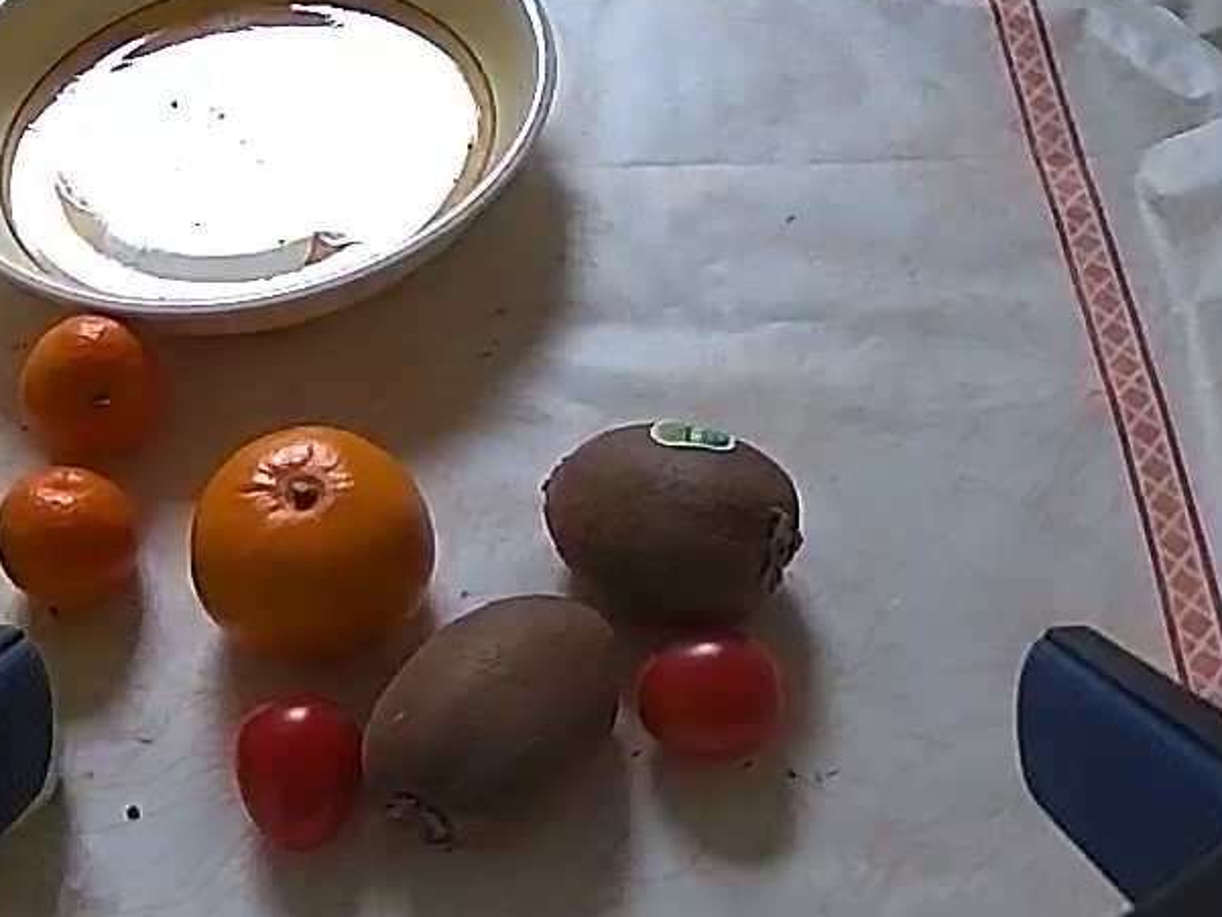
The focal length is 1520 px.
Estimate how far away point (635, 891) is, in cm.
32.4
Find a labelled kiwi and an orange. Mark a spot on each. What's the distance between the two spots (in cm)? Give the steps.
Labelled kiwi: pixel (676, 523), depth ≈ 34.9 cm
Orange: pixel (314, 533), depth ≈ 34.3 cm
Offset in the image plane ≈ 8.3 cm
Depth offset = 34.9 - 34.3 = 0.6 cm
Distance = sqrt(offset in the image plane^2 + depth offset^2) = sqrt(8.3^2 + 0.6^2) = 8.3 cm
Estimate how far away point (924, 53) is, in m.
0.514
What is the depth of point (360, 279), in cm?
40.6
